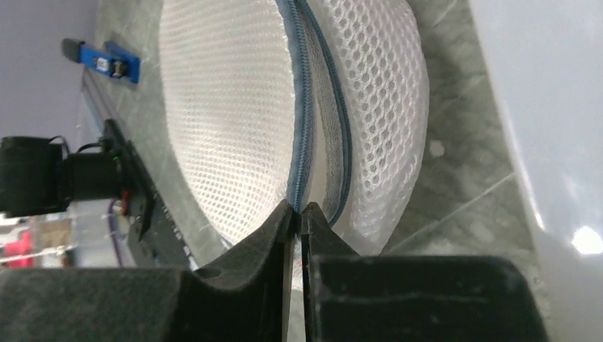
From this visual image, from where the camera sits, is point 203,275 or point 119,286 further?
point 203,275

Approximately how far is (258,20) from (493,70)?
104 millimetres

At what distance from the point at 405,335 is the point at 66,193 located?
47.7cm

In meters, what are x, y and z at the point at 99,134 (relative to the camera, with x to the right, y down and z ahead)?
(-0.329, -0.060, 0.580)

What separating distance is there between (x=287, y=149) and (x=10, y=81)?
2.173 feet

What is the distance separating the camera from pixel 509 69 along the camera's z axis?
131 millimetres

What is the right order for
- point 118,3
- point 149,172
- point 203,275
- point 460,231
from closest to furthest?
1. point 203,275
2. point 460,231
3. point 149,172
4. point 118,3

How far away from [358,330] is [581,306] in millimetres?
132

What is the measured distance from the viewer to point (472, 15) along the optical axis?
0.461 ft

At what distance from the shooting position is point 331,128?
0.466 feet

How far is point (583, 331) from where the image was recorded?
118 mm

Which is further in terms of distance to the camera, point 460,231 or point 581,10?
point 460,231

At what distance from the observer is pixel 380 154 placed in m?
0.140

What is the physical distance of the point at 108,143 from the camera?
50.9 centimetres

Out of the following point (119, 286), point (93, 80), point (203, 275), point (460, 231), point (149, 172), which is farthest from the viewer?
point (93, 80)

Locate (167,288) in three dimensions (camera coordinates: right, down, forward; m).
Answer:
(-0.013, 0.011, 0.034)

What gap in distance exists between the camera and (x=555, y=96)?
0.121 metres

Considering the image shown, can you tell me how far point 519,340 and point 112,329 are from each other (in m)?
0.035

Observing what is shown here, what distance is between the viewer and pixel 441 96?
15.2 cm

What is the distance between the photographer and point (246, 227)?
193 millimetres

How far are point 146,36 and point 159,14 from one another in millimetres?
44

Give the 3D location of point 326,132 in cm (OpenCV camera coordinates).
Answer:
(1.0, -1.6, 14.2)

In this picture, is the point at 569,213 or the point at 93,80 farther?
the point at 93,80
